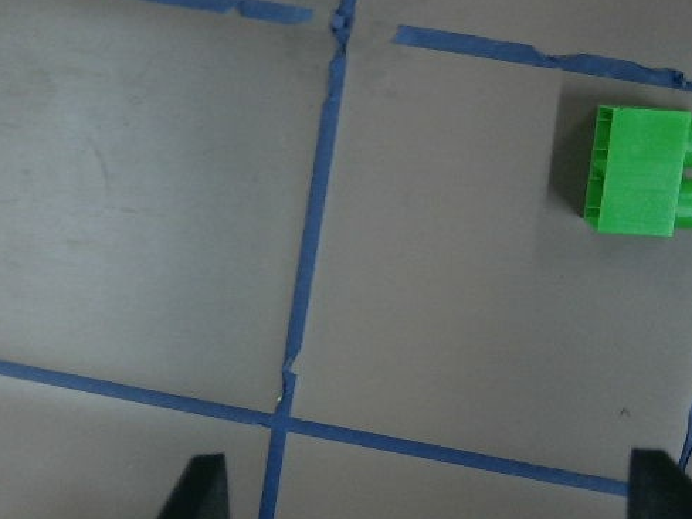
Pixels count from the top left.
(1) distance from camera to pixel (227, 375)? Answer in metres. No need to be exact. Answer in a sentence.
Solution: Pixel (227, 375) sits about 0.41 m away.
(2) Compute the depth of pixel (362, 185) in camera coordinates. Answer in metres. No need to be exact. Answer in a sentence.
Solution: Pixel (362, 185) sits about 0.37 m away.
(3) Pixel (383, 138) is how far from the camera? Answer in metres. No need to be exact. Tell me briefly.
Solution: Roughly 0.36 m.
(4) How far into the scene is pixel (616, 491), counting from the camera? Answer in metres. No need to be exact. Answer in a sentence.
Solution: I'd say 0.40 m.
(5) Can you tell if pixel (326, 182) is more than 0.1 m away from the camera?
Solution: yes
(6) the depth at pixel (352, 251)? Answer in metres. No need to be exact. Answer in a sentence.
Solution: It's 0.38 m away.
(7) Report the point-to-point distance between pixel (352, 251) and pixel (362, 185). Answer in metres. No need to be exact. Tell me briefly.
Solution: Estimated: 0.04 m.
